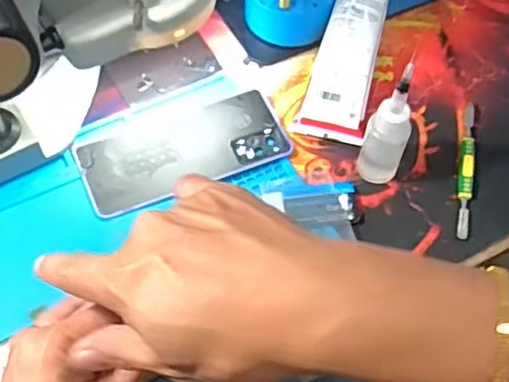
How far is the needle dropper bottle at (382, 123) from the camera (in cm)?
45.2
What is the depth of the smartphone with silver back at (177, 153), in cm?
50.2
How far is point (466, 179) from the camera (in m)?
0.495
